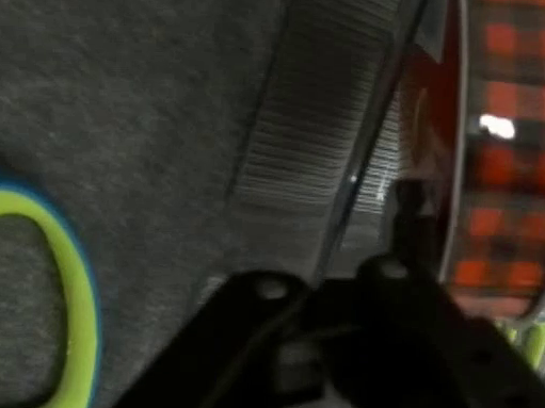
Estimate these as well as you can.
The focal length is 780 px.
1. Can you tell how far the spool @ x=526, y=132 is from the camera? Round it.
approximately 14 cm
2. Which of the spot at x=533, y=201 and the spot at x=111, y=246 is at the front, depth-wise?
the spot at x=533, y=201
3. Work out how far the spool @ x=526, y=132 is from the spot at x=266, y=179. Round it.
approximately 10 cm
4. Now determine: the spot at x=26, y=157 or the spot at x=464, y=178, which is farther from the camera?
the spot at x=26, y=157
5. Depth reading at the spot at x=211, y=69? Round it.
approximately 21 cm
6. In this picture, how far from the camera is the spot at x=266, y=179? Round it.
approximately 23 cm
